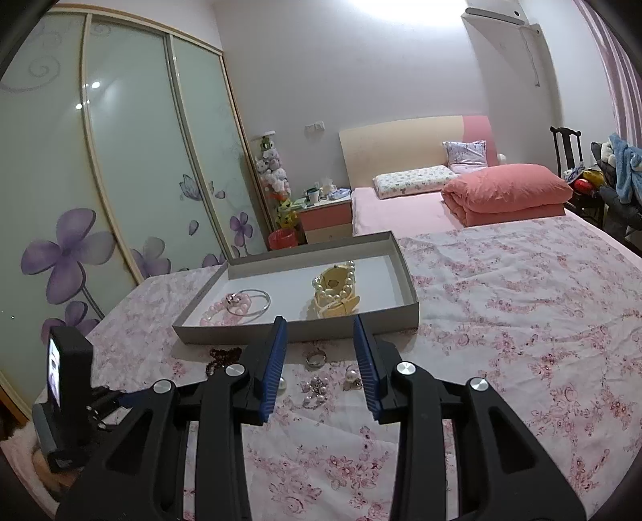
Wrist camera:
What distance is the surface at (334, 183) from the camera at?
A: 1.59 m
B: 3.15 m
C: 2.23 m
C: 2.23 m
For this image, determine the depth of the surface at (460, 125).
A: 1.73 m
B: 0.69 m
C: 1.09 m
A: 1.73 m
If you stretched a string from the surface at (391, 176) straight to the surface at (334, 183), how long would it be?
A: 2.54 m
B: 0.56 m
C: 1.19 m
B: 0.56 m
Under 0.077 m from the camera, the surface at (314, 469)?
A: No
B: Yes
A: No
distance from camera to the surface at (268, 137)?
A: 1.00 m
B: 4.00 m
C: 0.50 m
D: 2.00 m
D: 2.00 m
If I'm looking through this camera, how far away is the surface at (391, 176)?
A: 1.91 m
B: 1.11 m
A: 1.91 m
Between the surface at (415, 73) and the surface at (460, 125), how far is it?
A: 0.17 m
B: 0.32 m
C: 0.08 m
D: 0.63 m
D: 0.63 m
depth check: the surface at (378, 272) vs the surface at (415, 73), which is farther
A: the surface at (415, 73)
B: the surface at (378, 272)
A: the surface at (415, 73)
